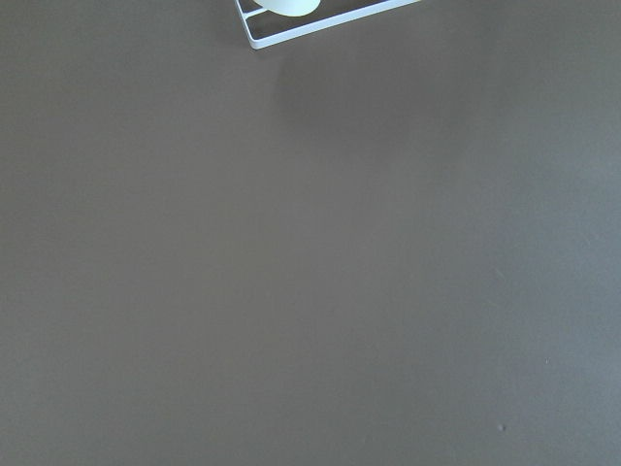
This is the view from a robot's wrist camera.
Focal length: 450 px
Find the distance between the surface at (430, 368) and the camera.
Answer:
39.4cm
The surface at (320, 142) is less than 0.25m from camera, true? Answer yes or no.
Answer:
no
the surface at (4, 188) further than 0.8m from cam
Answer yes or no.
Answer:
no
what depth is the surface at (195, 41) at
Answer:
39.0cm
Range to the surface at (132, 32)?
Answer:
38.5cm
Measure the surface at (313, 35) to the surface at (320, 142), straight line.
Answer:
9.7cm
